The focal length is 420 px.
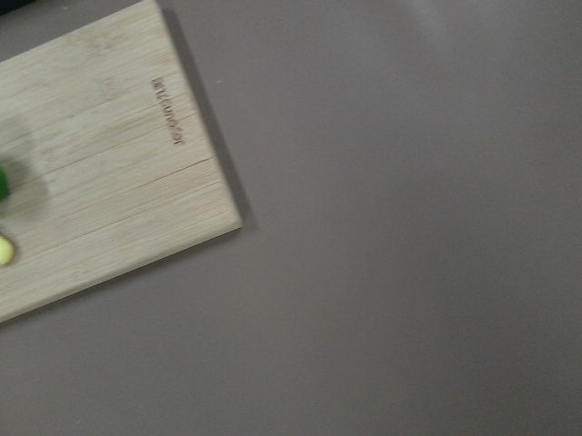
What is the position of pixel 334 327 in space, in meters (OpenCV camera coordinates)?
(0.035, 0.089, 0.351)

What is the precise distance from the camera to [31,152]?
392 millimetres

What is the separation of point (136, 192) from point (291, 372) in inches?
8.06

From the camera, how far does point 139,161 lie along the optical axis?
378 mm

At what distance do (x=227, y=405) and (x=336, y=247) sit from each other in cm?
16.0

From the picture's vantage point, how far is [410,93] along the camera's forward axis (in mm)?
378

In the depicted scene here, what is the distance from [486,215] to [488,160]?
0.048m

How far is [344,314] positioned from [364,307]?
18mm

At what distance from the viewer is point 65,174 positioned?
0.384 m

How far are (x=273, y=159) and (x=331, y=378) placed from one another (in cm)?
19.4

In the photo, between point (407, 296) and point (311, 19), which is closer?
point (407, 296)

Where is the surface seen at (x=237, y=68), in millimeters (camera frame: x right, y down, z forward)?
(-51, -144, 401)

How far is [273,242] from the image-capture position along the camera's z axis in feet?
1.210

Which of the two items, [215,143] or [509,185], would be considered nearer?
[509,185]

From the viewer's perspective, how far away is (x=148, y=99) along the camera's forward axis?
0.387 metres

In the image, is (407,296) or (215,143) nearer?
(407,296)

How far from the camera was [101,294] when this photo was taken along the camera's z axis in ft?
1.241

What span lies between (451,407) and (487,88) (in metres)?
0.270

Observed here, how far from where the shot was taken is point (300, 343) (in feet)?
1.154

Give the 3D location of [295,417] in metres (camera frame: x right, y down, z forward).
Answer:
(0.003, 0.160, 0.342)

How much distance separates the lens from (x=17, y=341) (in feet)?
1.245
